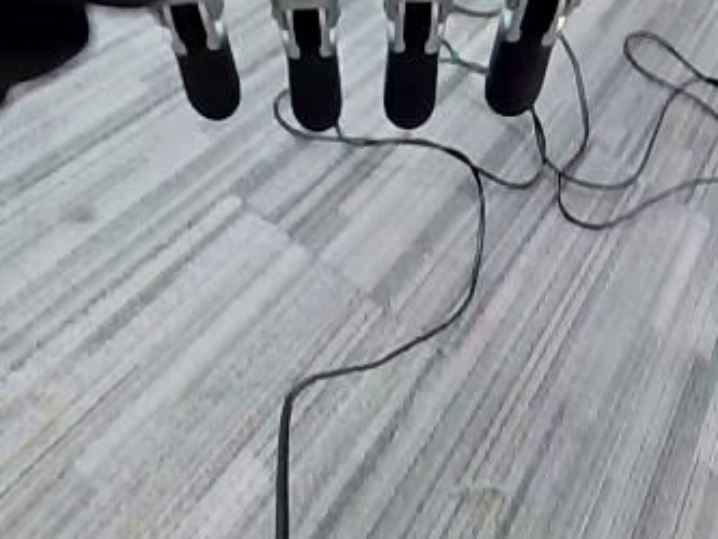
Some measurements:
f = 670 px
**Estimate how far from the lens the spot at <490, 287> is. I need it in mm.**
About 880 millimetres.

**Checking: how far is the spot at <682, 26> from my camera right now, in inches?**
About 53.3 inches.

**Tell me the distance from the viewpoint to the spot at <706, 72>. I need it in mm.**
About 1278 millimetres.

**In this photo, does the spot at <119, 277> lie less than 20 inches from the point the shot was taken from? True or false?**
False.

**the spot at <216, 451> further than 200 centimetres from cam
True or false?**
False.

